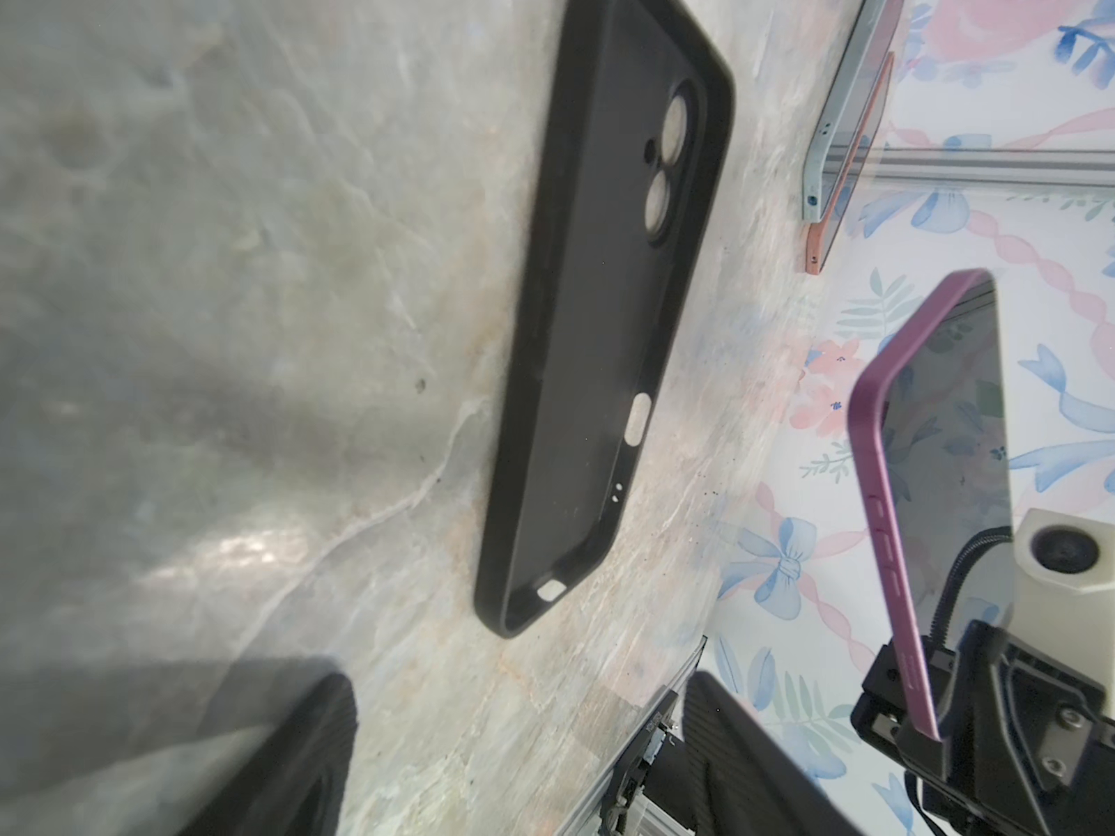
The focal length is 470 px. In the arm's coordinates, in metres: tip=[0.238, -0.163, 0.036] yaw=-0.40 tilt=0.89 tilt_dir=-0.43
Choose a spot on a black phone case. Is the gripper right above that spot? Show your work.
Black phone case: at (606, 274)
Going straight down, the gripper lands at: (416, 621)
Error right in the picture ~ 0.072 m
Error up in the picture ~ 0.063 m
Picture right, in the arm's axes = (cos(yaw), sin(yaw)) = (cos(-0.40), sin(-0.40)) = (0.921, -0.389)
Picture up, in the arm's axes = (-sin(yaw), cos(yaw)) = (0.389, 0.921)
Move = error right * picture right + error up * picture up = 0.072 * (0.921, -0.389) + 0.063 * (0.389, 0.921) = (0.091, 0.030) m
Target = tip + move = (0.238, -0.163) + (0.091, 0.030) = (0.329, -0.133) m
Distance to move = sqrt(0.091**2 + 0.030**2) = 0.096 m
Lined up (within 0.02 m)? 0.096 >= 0.02, so no
